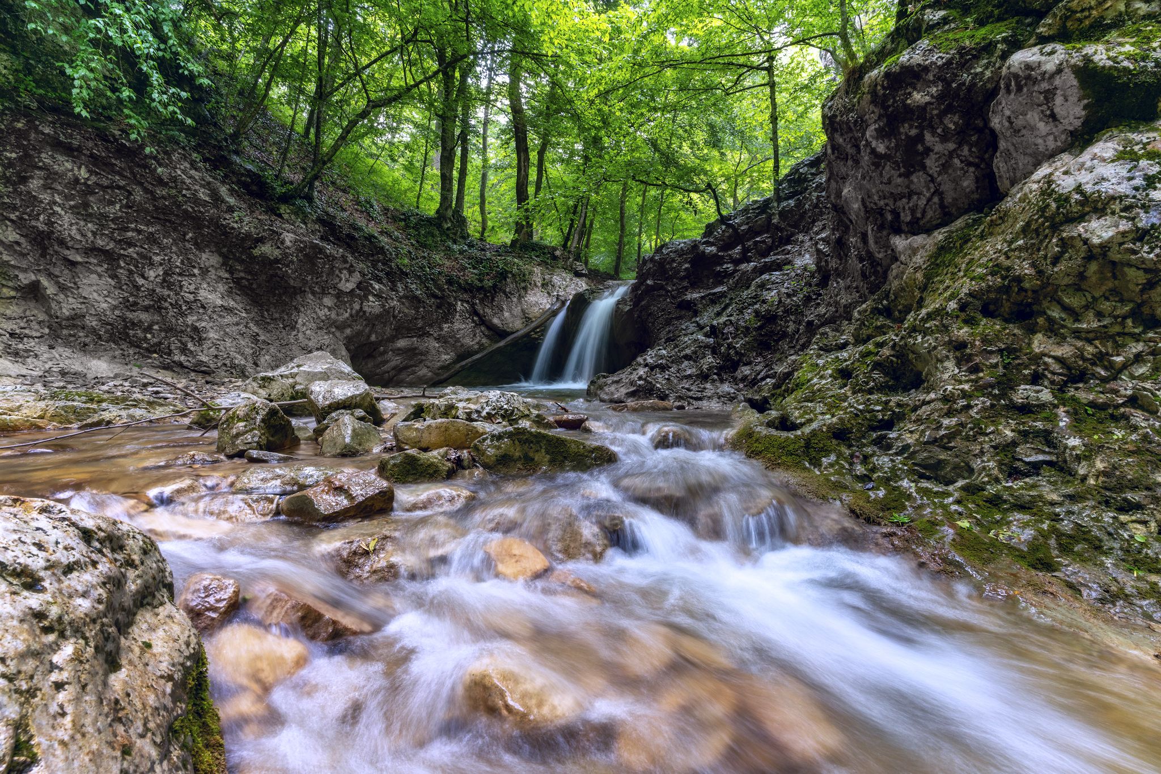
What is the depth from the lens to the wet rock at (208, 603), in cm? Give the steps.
Edges: (190, 619), (237, 581)
Real size parallel to the image plane ~ 28.7 cm
Size in the image = sqrt((237 - 190)**2 + (619 - 581)**2) = 60 px
Focal length ~ 480 px
Distance = focal length * real size / size in the image = 480 * 28.7 / 60 = 229.6 cm
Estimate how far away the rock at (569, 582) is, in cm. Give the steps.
Edges: (550, 574), (596, 590)
Real size parallel to the image plane ~ 33.1 cm
Size in the image = sqrt((596 - 550)**2 + (590 - 574)**2) = 49 px
Distance = focal length * real size / size in the image = 480 * 33.1 / 49 = 324.2 cm
